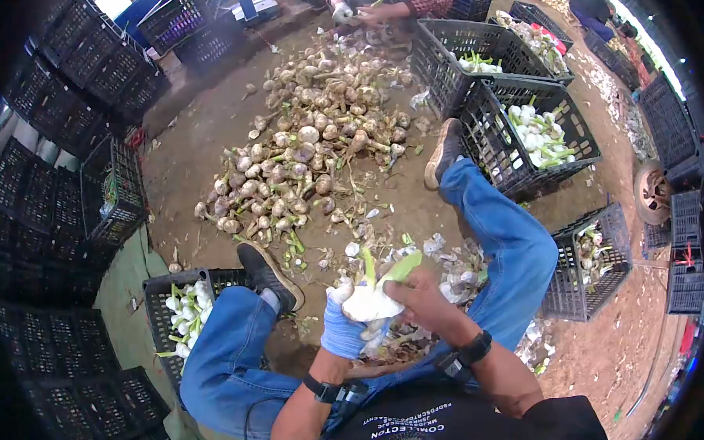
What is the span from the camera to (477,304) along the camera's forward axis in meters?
0.44

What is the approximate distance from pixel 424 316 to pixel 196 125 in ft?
3.68

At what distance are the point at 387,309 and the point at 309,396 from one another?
0.20 metres

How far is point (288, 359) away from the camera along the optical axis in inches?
26.96

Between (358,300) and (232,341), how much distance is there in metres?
0.29

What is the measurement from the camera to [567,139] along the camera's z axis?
626mm

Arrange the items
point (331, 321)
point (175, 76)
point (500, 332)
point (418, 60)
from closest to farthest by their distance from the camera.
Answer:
point (331, 321), point (500, 332), point (418, 60), point (175, 76)

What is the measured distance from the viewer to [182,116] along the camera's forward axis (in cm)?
88.1

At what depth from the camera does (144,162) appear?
32.99 inches

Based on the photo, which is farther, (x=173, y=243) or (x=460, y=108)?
(x=173, y=243)

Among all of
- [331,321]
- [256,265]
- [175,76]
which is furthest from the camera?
[175,76]

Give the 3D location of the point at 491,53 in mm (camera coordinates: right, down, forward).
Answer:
(629, -750, 756)

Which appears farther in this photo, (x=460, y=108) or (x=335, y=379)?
(x=460, y=108)

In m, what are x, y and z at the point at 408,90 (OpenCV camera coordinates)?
(0.222, -0.503, 0.830)

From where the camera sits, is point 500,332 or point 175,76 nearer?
point 500,332

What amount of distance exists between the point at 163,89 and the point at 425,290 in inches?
54.16

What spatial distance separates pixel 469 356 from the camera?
294 millimetres

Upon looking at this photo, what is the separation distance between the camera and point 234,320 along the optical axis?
0.46 meters

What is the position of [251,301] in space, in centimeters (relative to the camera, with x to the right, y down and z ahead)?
(-24.9, 20.2, 53.8)

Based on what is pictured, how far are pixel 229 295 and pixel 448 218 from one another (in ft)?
2.17

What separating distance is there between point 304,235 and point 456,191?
1.548ft

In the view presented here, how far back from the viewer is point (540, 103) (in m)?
0.62

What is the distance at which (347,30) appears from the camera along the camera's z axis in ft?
3.02
